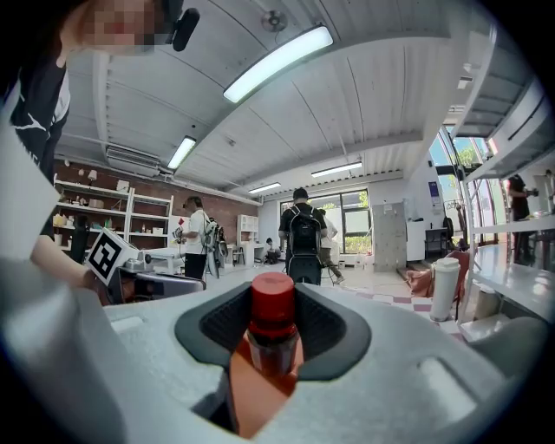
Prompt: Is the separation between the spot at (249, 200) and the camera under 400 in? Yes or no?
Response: Yes.

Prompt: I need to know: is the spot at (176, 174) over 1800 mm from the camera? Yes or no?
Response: Yes.

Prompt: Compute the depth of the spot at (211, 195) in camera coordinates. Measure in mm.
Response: 4253 mm.

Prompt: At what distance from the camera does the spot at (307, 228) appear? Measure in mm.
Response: 1222 mm.

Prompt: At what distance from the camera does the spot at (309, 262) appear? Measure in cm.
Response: 119.7 cm.

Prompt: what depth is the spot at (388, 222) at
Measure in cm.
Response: 291.0 cm.

